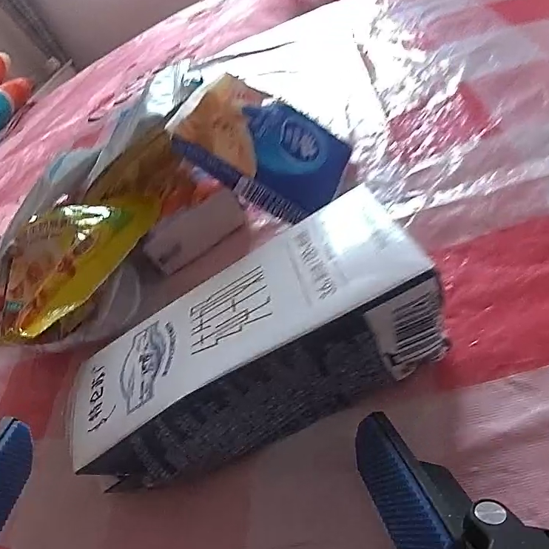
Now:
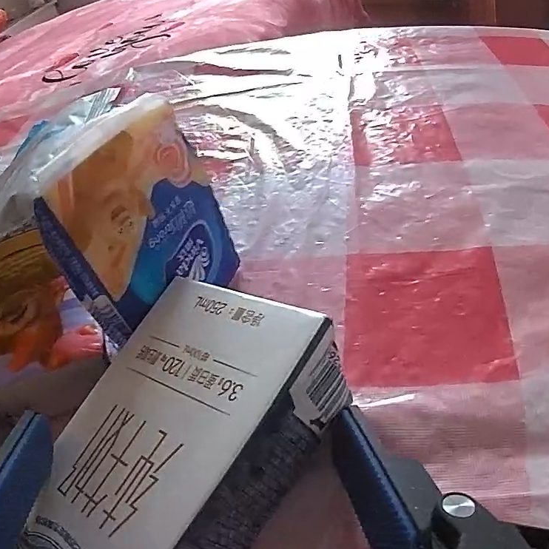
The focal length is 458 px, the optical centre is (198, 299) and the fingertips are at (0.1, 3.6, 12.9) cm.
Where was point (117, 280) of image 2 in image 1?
[247, 163]
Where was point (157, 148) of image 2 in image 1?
[237, 93]
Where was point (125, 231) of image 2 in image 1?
[235, 134]
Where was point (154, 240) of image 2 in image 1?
[259, 133]
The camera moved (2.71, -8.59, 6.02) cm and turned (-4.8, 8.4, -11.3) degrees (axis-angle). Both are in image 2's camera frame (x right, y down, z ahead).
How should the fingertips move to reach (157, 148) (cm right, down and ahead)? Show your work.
In image 1: (237, 93)
Lens distortion: too large to triangulate
Estimated depth ≈ 13.4 cm
Right of the camera ≈ -1.2 cm
Down from the camera ≈ -4.6 cm
Offset = (right, down, depth) - fingertips = (-1.2, -4.6, 13.4) - (0.1, 3.6, 12.9) = (-1.3, -8.2, 0.5) cm
Is that point where the fingertips would close? no
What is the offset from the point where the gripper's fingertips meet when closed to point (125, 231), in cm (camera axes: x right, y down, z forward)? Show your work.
In image 1: (235, 134)
Lens distortion: too large to triangulate
Estimated depth ≈ 12.8 cm
Right of the camera = (x - centre x) × depth / focal length = (125 - 198) × 12.8 / 458 = -2.0 cm
Down from the camera = (y - centre y) × depth / focal length = (231 - 299) × 12.8 / 458 = -1.9 cm
Offset = (right, down, depth) - fingertips = (-2.0, -1.9, 12.8) - (0.1, 3.6, 12.9) = (-2.1, -5.5, -0.1) cm
Is that point where the fingertips would close? no
